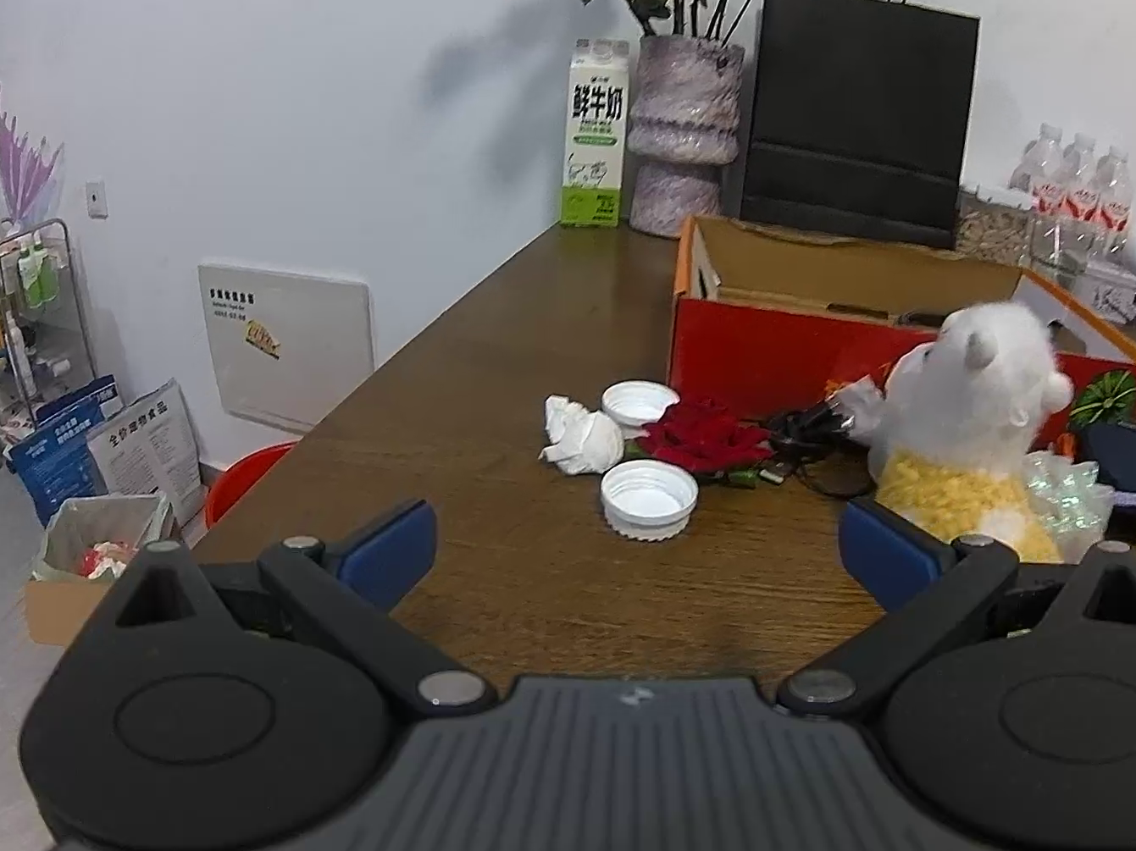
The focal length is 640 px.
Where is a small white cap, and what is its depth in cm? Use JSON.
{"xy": [645, 497], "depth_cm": 26.8}
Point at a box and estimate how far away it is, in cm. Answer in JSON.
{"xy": [599, 73], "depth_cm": 70.7}
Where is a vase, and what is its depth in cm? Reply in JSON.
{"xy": [684, 114], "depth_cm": 68.4}
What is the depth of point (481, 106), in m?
0.840
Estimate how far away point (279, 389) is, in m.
1.092
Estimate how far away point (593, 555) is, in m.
0.255
